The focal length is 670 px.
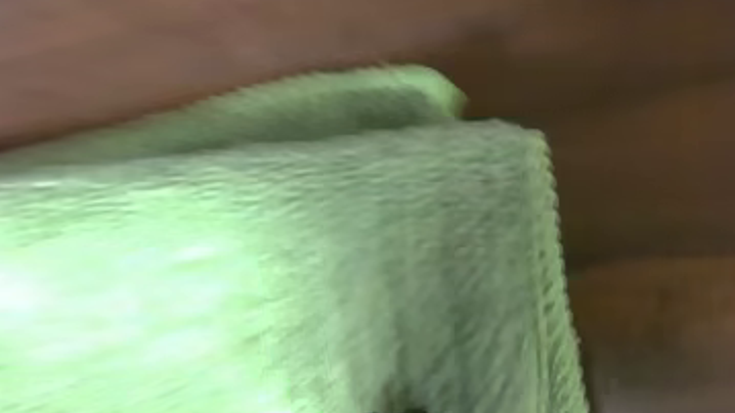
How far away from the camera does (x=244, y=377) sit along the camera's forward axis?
5.01 inches

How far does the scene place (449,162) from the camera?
108 mm

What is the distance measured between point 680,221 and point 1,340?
0.137 meters

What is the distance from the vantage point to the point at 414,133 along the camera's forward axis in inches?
4.42

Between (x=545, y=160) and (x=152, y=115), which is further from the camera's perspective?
(x=152, y=115)

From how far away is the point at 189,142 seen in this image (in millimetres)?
131

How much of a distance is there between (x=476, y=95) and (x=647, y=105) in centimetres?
2.8

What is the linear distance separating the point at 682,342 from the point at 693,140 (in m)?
0.033

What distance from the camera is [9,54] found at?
0.471ft

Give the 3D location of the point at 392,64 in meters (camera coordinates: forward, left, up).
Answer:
(0.120, -0.005, 0.025)

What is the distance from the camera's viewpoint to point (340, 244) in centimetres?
11.5

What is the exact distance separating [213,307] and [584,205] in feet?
0.232

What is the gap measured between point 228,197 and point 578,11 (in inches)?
2.70

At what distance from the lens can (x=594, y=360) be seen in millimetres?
112

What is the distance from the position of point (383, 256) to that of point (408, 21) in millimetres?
42

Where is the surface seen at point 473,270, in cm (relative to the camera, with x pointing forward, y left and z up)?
(11.0, -1.8, -1.1)

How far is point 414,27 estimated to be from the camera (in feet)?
0.387

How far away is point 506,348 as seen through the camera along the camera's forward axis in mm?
110

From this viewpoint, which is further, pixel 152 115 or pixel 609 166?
pixel 152 115

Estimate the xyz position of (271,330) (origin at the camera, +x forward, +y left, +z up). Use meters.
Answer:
(0.124, 0.018, -0.023)

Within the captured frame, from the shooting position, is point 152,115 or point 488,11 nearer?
point 488,11
